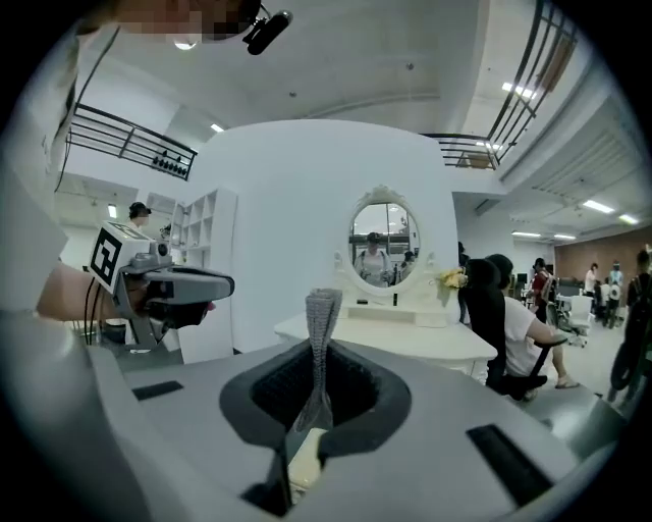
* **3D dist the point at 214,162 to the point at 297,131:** 1620 millimetres.
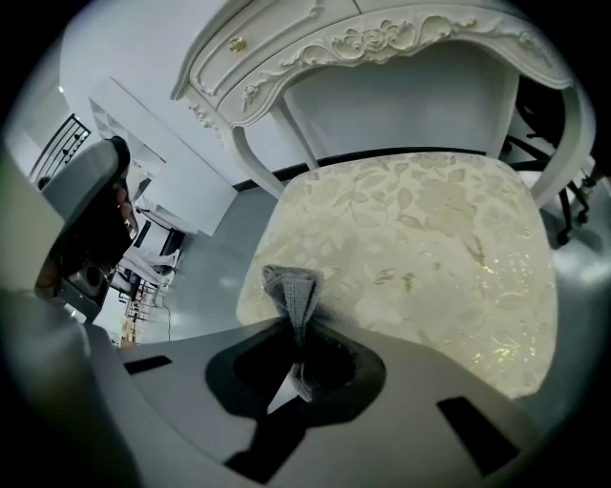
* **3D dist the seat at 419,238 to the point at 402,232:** 15 millimetres.
